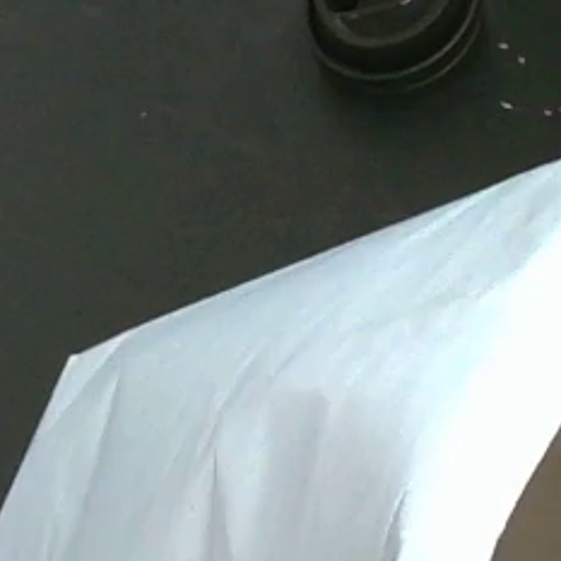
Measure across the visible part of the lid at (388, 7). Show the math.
Physical size ≈ 8.3 cm
Edges: (309, 7), (480, 7)
Apparent size = 480 - 309 = 171 px
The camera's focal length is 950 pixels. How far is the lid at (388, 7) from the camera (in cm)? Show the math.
Depth = focal length * physical size / apparent size = 950 * 8.3 / 171 = 46.1 cm
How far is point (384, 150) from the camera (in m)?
0.466
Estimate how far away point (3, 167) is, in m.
0.523
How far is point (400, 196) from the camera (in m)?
0.450
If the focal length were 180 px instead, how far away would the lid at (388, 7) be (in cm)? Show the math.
Depth = focal length * physical size / apparent size = 180 * 8.3 / 171 = 8.7 cm
